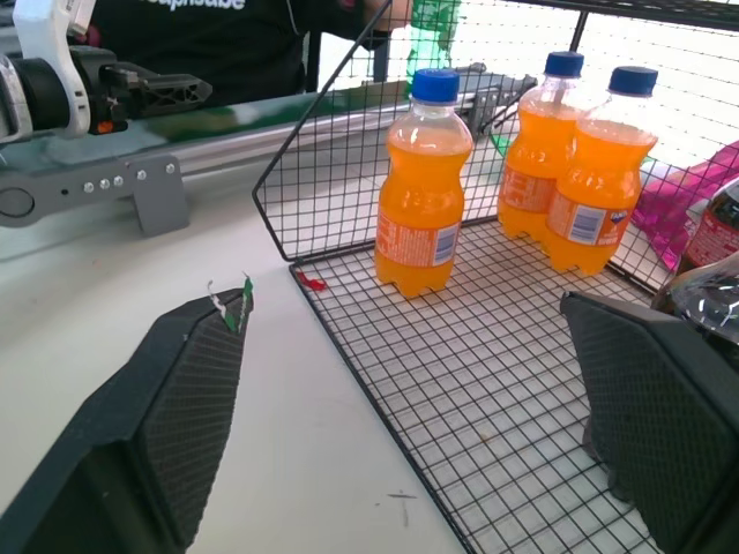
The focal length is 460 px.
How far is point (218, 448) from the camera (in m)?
0.08
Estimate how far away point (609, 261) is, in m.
0.40
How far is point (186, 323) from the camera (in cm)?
7.4
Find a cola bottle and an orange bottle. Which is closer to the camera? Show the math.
Cola bottle: at (714, 241), depth ≈ 26.2 cm
Orange bottle: at (550, 109), depth ≈ 36.8 cm
Depths: 26.2 < 36.8
Answer: cola bottle
